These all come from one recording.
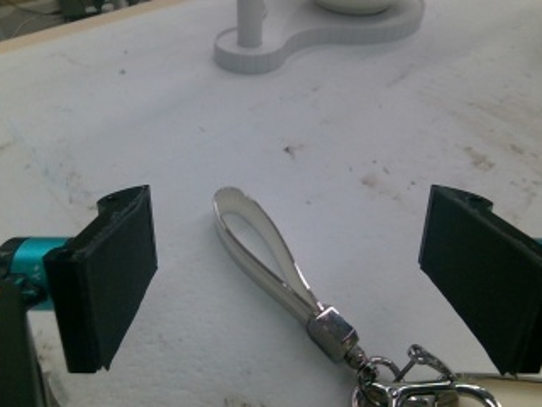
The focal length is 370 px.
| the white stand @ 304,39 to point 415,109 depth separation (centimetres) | 5.3 |
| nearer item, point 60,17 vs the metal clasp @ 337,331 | metal clasp @ 337,331 |
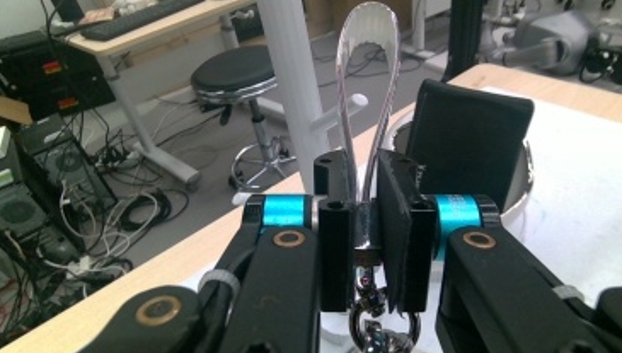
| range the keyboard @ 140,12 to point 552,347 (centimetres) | 159.3 |
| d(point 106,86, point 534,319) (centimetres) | 278.9 |
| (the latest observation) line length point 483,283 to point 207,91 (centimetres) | 109.4 |
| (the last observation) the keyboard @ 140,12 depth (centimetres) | 136.7 |
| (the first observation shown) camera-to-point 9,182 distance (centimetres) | 19.7 |
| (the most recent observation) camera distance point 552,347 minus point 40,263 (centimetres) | -123.8 |
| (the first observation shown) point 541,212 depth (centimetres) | 20.1 |
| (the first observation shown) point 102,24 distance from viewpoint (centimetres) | 34.1 |
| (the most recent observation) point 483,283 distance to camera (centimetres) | 6.1 |
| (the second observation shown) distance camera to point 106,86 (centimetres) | 242.5 |
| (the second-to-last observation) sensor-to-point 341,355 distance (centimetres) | 13.7 |
